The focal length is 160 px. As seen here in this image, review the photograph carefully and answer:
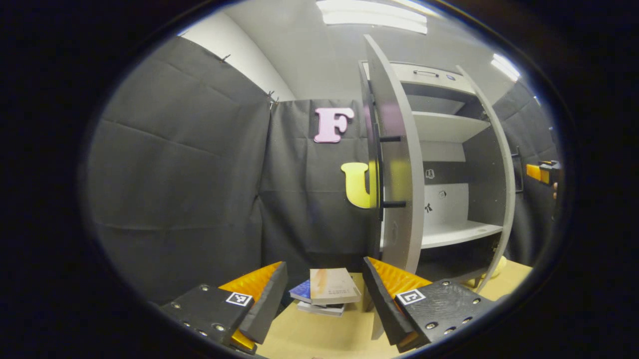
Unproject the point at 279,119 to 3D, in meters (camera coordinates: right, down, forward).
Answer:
(-0.319, -0.564, 1.154)

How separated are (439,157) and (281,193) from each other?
953 millimetres

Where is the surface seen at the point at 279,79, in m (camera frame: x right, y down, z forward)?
(-0.673, -1.974, 2.093)

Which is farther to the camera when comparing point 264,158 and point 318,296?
point 264,158

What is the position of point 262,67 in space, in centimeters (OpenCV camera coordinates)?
(-80.6, -182.9, 156.8)

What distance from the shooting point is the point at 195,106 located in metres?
0.529

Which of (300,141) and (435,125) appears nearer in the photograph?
(435,125)

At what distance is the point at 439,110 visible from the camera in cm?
50.4

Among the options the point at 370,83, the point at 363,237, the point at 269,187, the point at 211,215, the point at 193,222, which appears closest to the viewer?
the point at 370,83

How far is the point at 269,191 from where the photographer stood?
1.036 m

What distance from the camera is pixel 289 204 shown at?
100.7 centimetres

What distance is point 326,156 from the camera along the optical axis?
1.043m

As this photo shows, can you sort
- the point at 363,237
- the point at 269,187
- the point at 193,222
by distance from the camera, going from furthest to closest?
the point at 269,187 → the point at 363,237 → the point at 193,222

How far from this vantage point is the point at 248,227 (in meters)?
0.883

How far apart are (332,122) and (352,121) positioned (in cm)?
14.4

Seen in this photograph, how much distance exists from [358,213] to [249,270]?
2.660 ft

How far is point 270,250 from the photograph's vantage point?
0.967 meters

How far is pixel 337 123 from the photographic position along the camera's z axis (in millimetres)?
1085

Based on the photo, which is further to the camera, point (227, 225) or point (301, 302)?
point (227, 225)

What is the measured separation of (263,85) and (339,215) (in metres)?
2.066

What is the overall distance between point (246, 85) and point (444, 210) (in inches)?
60.50

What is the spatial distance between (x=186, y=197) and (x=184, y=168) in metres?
0.146

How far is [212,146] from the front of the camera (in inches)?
26.76
